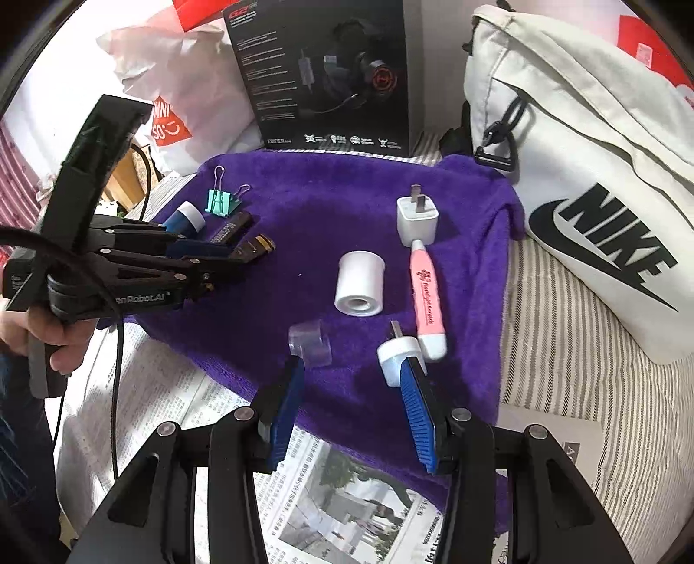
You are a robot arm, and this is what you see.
> Is the measured width of the white roll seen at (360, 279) above 0.4 in?
Options: Yes | No
Yes
> To get to the white roll, what vertical direction in the photo does the black product box seen at (331, 73) need to move in?
Options: down | up
down
